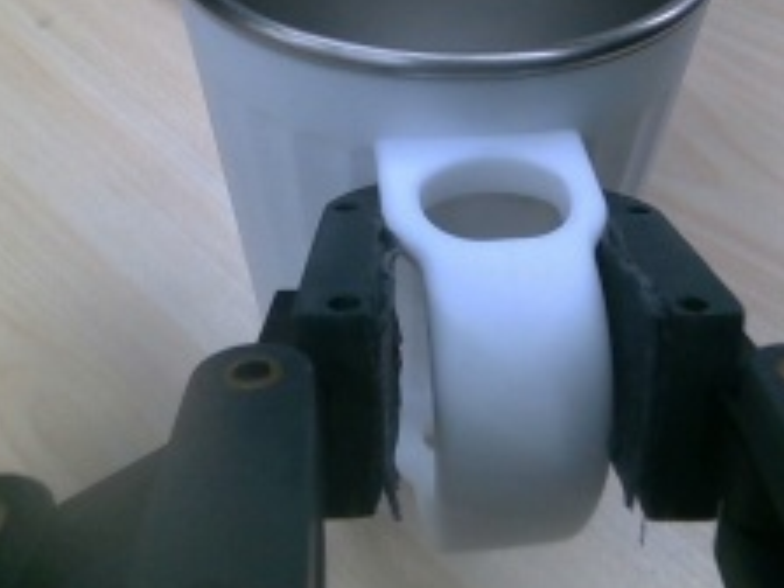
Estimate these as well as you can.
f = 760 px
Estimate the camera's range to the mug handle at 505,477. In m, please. The camera is 0.09 m from the mug handle at 505,477.
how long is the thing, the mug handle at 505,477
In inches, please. It comes to about 2 in.
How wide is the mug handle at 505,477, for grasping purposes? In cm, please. Maybe 2 cm.
